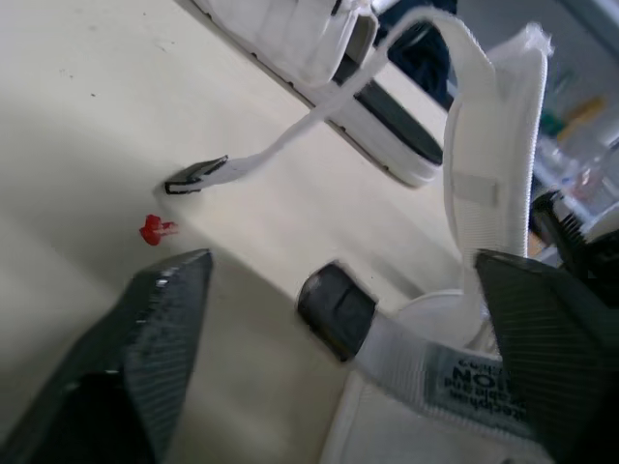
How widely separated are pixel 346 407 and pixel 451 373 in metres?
0.042

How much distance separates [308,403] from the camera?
0.395ft

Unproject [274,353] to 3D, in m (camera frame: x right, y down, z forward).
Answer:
(-0.012, 0.039, 0.124)

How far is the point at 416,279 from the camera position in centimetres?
21.7

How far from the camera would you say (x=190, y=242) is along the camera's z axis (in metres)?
0.134

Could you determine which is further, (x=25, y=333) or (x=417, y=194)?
(x=417, y=194)

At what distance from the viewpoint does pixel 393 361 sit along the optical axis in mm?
99

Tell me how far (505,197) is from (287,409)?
0.287 feet

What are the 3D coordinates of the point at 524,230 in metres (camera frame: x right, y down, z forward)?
(0.058, 0.000, 0.102)

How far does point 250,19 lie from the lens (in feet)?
0.861

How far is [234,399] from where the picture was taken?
0.105 m

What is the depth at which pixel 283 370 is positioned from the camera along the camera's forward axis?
122 mm

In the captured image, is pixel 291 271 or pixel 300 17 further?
pixel 300 17

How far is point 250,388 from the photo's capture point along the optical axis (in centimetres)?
11.1

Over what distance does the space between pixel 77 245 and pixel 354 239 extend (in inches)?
5.13

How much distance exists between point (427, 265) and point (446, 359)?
0.480 ft

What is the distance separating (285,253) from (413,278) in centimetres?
9.0

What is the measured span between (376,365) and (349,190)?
15.1cm

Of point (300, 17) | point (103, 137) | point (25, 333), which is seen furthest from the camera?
point (300, 17)

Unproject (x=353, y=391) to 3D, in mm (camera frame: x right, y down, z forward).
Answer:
(15, 53, 128)

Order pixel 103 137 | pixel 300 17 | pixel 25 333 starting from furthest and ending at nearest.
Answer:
pixel 300 17 > pixel 103 137 > pixel 25 333

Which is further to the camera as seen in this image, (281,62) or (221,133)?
(281,62)

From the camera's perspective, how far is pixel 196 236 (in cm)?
13.7
